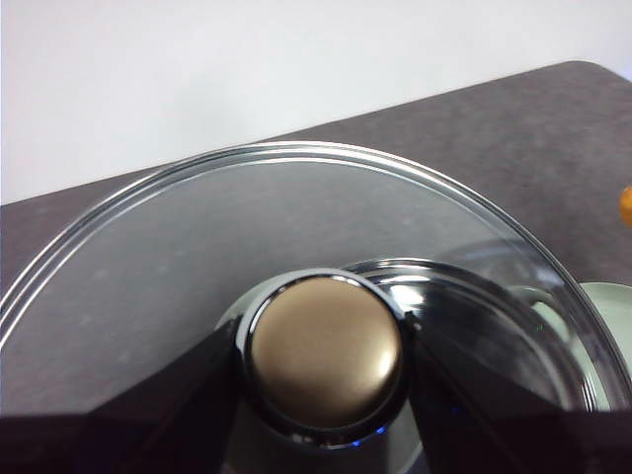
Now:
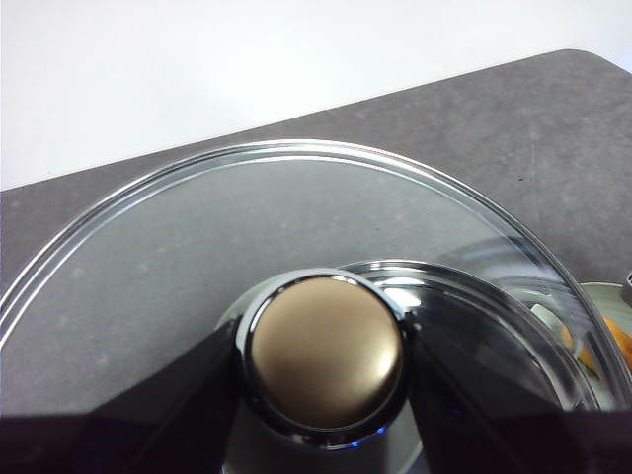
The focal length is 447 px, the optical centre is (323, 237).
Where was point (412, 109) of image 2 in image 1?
[420, 119]
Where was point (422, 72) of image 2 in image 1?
[430, 84]
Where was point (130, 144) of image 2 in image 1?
[152, 153]
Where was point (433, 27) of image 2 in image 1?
[440, 40]
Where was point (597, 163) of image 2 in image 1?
[601, 170]
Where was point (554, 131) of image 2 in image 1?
[559, 140]
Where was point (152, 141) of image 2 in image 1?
[172, 150]
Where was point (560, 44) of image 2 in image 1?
[565, 56]
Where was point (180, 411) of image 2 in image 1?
on the gripper
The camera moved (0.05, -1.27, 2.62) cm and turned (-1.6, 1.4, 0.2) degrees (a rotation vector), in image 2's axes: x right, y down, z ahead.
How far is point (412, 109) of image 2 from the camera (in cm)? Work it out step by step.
In image 1: (420, 119)
Lens distortion: small
Without the rotation = (420, 119) rotated by (1.6, -1.4, -0.2) degrees = (409, 106)
Shift in x = 409 - 412 = -3 px, too small to triangulate
Depth ~ 78.3 cm
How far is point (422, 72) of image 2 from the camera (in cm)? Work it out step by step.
In image 1: (430, 84)
Lens distortion: small
Without the rotation = (430, 84) rotated by (1.6, -1.4, -0.2) degrees = (419, 70)
Shift in x = 419 - 422 = -3 px, too small to triangulate
Depth ~ 82.1 cm
